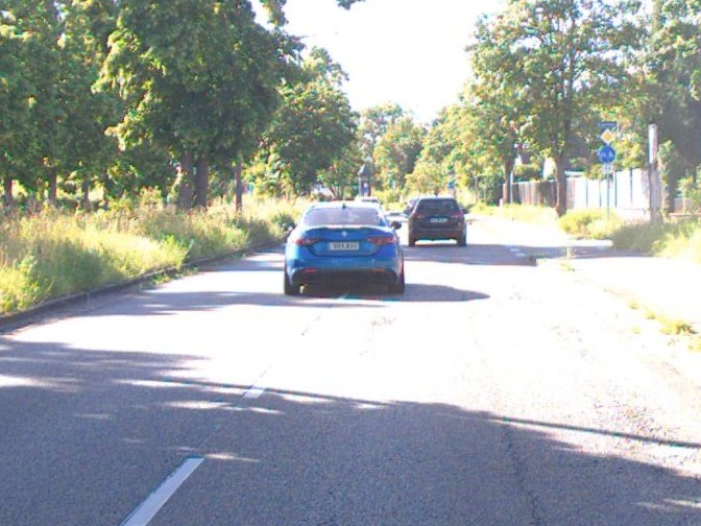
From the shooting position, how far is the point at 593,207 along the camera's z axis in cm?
5993

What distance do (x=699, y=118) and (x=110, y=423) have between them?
66.6 metres

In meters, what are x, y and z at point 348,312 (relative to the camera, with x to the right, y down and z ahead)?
(-0.01, 0.61, 22.23)

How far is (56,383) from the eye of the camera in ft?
46.8

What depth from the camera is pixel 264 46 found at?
49.9 meters

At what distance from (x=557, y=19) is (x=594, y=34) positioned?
3262mm

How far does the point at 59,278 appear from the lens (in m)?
24.2

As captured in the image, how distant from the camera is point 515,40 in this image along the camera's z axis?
68405mm

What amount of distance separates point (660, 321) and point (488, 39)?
171 ft

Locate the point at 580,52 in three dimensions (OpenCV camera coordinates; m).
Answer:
(9.31, -8.14, 67.63)

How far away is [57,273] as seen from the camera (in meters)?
24.3

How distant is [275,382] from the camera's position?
14.0 meters

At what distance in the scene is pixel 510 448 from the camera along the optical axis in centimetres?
1034

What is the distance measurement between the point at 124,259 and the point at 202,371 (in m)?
15.6

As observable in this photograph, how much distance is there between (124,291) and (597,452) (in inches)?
741

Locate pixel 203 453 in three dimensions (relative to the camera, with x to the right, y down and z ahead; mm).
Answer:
(-869, 1083, 10251)

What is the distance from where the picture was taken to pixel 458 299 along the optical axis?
25.2 metres

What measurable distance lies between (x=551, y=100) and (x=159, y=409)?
5914 centimetres
